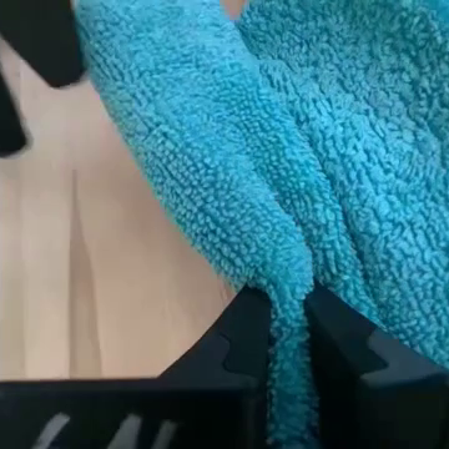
Query: If I want the fingers aimed exactly at the teal towel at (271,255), how do I shift them without going forward (centimetres)? Use a full sentence.
Result: Aiming the tool tip at the teal towel without moving forward requires 0.4 centimetres to the left and 1.4 centimetres up.
